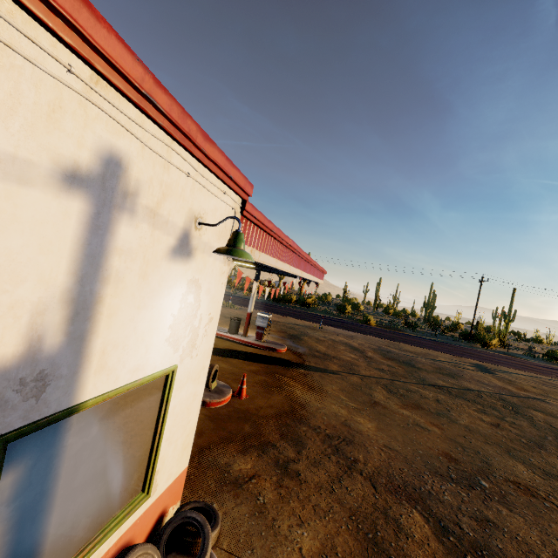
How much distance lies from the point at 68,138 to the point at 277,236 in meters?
4.46

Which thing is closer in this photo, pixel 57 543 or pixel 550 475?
pixel 57 543

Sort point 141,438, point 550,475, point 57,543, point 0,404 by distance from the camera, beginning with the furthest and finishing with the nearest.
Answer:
1. point 550,475
2. point 141,438
3. point 57,543
4. point 0,404

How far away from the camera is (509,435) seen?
31.2ft

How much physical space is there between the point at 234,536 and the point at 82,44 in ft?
18.6

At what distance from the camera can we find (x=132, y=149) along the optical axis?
212 centimetres

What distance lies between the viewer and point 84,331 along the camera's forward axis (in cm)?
203

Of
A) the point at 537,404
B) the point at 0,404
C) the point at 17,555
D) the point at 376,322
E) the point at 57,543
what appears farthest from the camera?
the point at 376,322

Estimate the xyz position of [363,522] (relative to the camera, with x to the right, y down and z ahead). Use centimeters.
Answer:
(143, 415, 475)

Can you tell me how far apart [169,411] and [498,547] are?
20.0ft

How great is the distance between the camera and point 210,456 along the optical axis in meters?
5.65

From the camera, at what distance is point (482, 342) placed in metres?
31.0

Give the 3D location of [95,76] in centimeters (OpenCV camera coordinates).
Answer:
(-115, -127, 175)

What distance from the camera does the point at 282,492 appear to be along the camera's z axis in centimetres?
502

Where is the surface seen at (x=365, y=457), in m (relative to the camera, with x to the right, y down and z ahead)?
(2.07, 4.25, 6.66)

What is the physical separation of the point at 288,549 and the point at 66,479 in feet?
11.1

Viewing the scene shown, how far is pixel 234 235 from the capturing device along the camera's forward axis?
2.95m

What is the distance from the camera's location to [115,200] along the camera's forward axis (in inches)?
81.2

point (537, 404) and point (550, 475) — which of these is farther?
point (537, 404)

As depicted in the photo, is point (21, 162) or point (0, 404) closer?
point (21, 162)

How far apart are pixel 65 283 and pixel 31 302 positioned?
0.71 feet

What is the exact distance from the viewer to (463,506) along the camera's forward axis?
18.4 feet

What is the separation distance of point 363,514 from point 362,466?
1.46 meters
